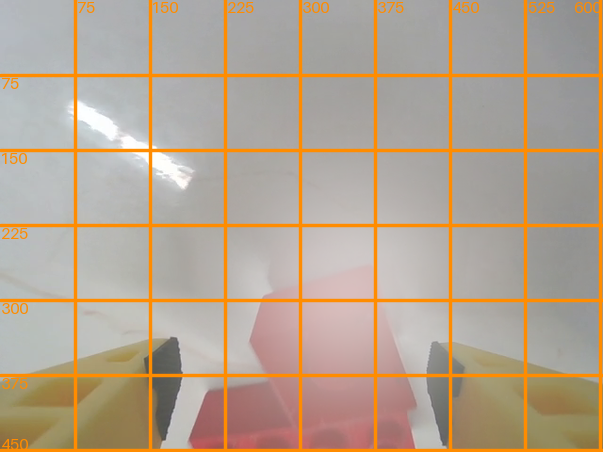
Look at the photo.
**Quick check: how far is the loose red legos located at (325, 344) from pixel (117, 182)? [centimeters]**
6.7

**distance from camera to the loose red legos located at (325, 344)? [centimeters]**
8.4

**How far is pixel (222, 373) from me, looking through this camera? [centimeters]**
12.0

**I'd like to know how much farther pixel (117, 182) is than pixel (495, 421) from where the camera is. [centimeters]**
3.3

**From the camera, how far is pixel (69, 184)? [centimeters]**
9.8

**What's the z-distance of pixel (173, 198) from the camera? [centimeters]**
9.7

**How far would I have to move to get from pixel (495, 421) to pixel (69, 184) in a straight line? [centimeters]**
11.1

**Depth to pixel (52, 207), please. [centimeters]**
10.1

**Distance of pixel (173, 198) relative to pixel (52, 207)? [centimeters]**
3.5

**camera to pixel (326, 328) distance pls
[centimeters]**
8.2

